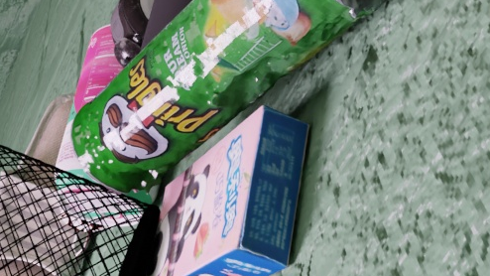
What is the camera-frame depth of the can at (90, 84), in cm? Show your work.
Opposite edges: (103, 26), (133, 227)
Physical span across the line of sight ≈ 17.5 cm
Apparent span = sqrt((133 - 103)^2 + (227 - 26)^2) = 203 px
Focal length ≈ 910 px
Distance = focal length * physical span / apparent span = 910 * 17.5 / 203 = 78.4 cm
